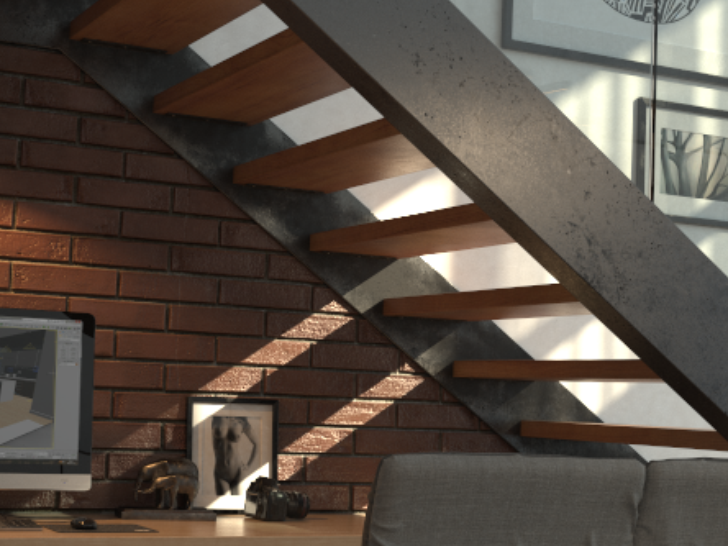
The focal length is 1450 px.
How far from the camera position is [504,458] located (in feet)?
9.76

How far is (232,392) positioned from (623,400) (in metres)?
1.38

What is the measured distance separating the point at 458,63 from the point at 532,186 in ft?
1.05

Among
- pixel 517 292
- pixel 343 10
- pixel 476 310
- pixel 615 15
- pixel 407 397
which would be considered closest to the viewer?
pixel 343 10

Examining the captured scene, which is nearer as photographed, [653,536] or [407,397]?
[653,536]

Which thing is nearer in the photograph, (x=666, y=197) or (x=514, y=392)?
(x=666, y=197)

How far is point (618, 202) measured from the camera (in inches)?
131

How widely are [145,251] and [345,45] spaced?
1.25 m

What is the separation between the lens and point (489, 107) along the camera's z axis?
3.18 m

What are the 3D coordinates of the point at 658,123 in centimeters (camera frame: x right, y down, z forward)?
(70, -35, 344)

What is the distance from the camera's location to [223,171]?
4165 mm

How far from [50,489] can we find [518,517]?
132 cm

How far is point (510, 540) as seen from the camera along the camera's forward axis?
3.01 meters

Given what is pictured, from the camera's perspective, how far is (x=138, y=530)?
11.5ft

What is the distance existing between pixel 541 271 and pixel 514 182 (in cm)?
150

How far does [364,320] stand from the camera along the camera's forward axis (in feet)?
14.3

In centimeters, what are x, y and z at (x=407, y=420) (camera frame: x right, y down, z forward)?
(13, 45, 441)

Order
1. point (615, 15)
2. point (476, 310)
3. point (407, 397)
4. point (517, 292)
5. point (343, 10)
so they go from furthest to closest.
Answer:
point (407, 397), point (476, 310), point (517, 292), point (615, 15), point (343, 10)

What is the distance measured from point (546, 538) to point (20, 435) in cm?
141

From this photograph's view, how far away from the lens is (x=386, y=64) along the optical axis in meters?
3.07

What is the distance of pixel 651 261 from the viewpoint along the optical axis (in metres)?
3.35

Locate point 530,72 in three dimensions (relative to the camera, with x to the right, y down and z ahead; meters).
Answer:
(0.38, -0.45, 3.29)

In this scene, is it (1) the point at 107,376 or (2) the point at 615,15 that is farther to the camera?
(1) the point at 107,376
